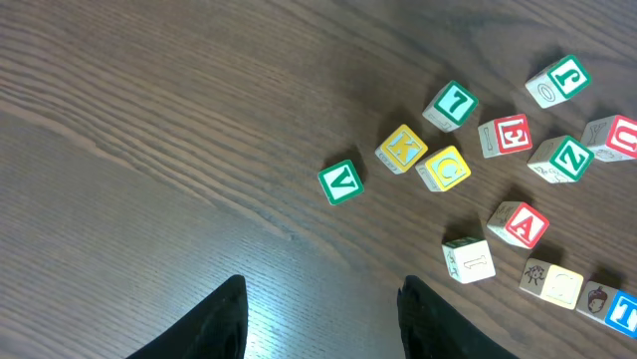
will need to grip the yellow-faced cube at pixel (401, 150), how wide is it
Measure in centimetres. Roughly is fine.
around 3 cm
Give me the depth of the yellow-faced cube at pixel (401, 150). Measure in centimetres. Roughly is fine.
around 27 cm
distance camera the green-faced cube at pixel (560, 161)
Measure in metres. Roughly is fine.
around 0.27 m
